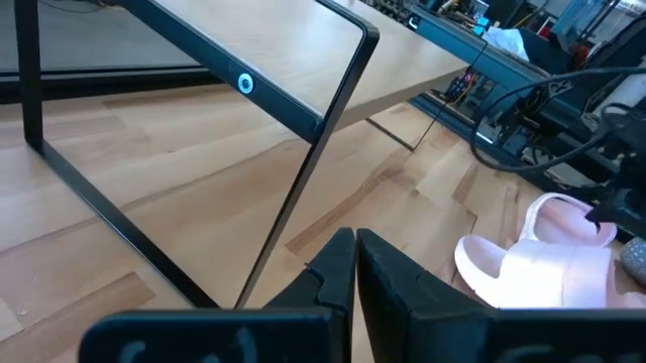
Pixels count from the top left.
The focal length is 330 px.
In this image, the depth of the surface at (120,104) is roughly 10.9 in.
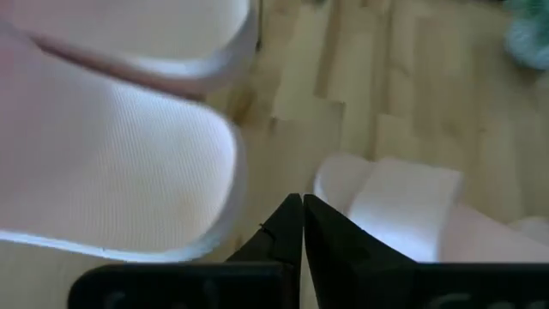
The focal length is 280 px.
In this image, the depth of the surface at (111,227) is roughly 4.3 in.
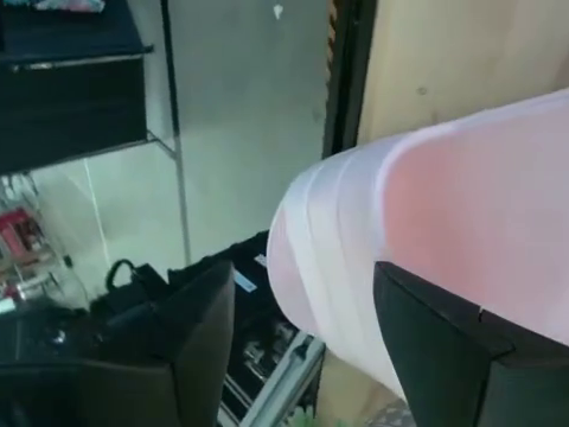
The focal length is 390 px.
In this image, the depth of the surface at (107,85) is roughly 72.6 in.
